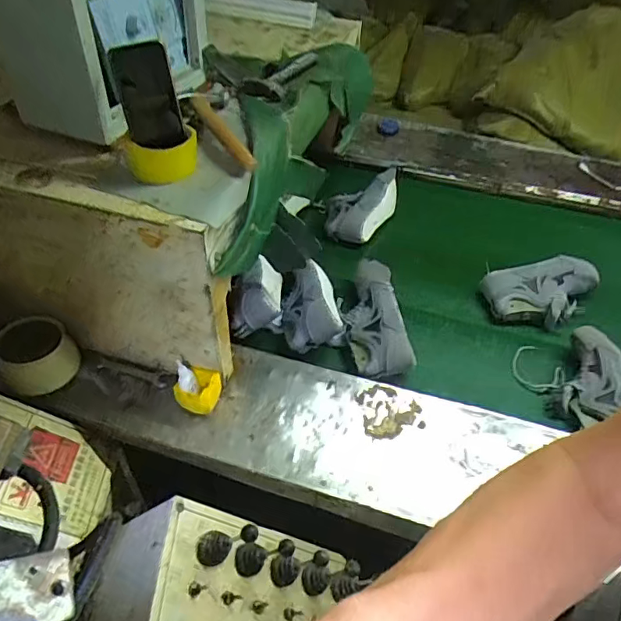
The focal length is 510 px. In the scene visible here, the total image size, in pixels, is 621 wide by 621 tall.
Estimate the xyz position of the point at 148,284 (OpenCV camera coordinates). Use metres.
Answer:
(-0.237, -0.038, 0.748)

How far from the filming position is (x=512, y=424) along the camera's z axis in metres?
0.863

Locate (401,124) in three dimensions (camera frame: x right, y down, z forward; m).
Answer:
(0.272, -0.556, 1.530)

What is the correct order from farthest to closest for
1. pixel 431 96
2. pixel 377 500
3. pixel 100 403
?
pixel 431 96 > pixel 100 403 > pixel 377 500

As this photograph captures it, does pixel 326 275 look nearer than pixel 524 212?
Yes

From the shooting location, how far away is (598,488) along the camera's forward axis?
33.5 cm

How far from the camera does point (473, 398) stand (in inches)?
37.12

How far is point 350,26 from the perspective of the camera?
119.7 cm

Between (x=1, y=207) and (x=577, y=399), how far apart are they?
98.6cm

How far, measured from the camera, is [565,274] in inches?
42.20

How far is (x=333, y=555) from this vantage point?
0.782 metres

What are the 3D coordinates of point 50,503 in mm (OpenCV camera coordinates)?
(-255, 189, 501)

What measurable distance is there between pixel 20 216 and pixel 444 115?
1852mm

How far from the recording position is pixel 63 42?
677 mm

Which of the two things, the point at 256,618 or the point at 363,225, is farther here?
the point at 363,225

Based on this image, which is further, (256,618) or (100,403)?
(100,403)

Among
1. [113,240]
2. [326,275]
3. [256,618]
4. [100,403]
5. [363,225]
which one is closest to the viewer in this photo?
[256,618]

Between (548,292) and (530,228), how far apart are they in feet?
0.964

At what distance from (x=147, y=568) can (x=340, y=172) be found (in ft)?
3.469

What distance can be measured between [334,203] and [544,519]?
41.46 inches

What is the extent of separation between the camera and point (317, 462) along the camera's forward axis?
2.685 feet

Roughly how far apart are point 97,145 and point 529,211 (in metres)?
1.049

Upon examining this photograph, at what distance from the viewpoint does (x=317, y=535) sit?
954 mm
